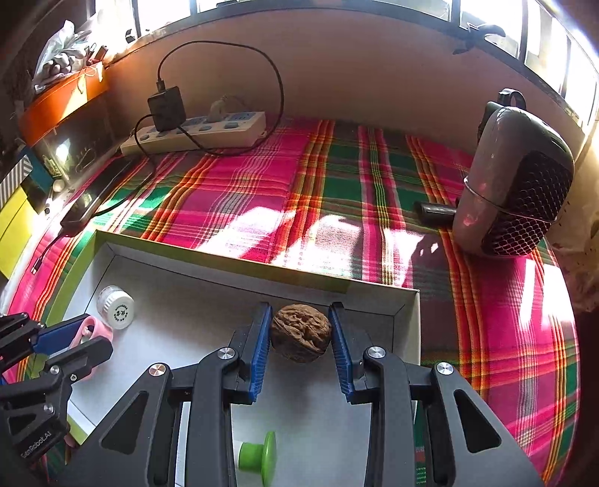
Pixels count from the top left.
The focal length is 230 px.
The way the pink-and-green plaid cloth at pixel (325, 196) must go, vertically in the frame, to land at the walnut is down.
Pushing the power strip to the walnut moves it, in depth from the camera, closer
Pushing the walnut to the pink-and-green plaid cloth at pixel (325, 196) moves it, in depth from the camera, farther
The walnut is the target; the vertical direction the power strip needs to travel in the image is down.
